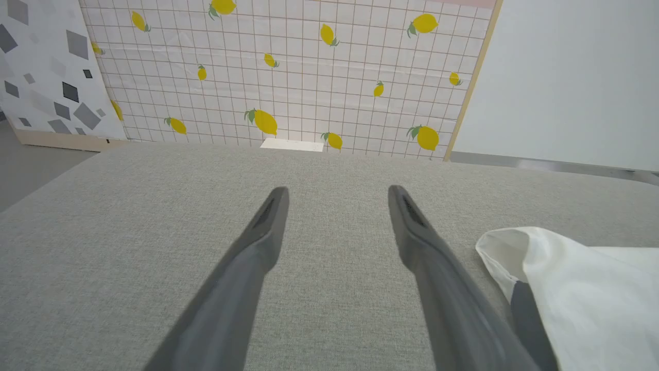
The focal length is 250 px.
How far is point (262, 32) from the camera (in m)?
0.734
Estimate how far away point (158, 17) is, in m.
0.725
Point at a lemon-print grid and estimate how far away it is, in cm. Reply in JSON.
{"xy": [314, 91], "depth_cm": 81.8}
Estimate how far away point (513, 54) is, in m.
0.865
